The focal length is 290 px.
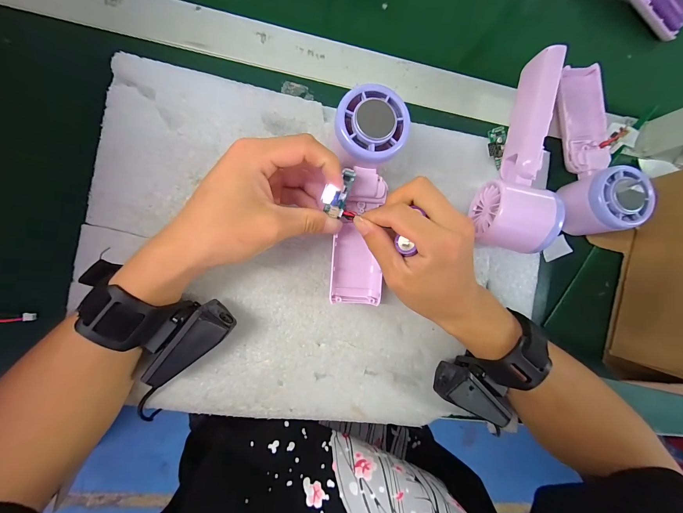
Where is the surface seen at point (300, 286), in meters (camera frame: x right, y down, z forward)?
(-0.037, 0.026, 0.261)

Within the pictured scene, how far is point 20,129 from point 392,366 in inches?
17.10

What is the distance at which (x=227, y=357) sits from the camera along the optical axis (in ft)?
0.820

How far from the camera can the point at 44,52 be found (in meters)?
0.302

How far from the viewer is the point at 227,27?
259 mm

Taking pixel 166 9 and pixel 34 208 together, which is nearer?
pixel 166 9

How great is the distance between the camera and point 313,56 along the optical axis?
274 mm

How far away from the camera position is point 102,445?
34.65 inches

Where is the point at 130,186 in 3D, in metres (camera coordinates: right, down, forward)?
(-0.171, -0.057, 0.237)

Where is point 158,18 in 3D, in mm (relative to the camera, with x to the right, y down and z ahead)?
(-160, -208, 255)

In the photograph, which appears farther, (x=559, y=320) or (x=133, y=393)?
(x=559, y=320)

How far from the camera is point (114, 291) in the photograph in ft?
0.589

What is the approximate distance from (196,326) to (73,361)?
0.240ft

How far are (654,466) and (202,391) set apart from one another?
372 mm

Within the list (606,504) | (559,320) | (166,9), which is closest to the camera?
(606,504)

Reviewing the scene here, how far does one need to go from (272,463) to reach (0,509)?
17.0cm

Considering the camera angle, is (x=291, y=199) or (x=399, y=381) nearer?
(x=291, y=199)

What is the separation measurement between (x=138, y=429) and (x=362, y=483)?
1.023 metres

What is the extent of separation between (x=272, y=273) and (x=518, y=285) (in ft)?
0.776

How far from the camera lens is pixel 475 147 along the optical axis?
0.284 metres

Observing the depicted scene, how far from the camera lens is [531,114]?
0.243 m

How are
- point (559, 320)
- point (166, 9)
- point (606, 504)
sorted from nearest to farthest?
point (606, 504) → point (166, 9) → point (559, 320)

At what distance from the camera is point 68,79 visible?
32.8 cm
